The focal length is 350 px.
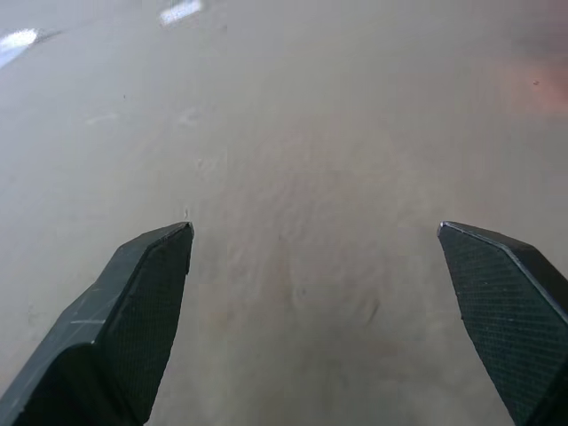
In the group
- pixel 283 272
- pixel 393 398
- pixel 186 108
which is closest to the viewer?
pixel 393 398

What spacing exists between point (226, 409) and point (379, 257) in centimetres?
6.4

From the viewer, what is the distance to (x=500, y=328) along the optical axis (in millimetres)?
74

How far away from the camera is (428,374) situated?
0.303 ft

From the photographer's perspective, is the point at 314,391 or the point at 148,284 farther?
the point at 314,391

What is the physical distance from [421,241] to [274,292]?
0.169 ft

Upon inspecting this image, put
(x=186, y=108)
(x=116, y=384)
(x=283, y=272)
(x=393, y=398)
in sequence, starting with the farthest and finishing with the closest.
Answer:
1. (x=186, y=108)
2. (x=283, y=272)
3. (x=393, y=398)
4. (x=116, y=384)

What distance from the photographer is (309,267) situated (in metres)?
0.118

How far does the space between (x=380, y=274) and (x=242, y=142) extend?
0.085 m

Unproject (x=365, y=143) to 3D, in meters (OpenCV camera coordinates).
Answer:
(0.033, -0.029, 0.146)

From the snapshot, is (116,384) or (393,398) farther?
(393,398)

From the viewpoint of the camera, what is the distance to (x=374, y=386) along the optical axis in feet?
0.304

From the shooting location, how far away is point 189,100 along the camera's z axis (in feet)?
0.595

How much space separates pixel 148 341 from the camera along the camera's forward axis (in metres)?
0.069

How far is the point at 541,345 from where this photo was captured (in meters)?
0.062

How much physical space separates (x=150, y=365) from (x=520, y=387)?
73 mm

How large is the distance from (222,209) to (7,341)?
87 mm

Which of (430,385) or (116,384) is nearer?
(116,384)

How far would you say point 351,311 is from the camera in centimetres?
10.7

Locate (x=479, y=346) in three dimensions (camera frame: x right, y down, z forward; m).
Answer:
(0.046, 0.031, 0.082)

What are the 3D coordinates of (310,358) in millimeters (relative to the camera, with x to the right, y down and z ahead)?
(7, 41, 99)

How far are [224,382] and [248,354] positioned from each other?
0.40 inches

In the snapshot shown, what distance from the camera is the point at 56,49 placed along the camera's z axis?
23.3 centimetres
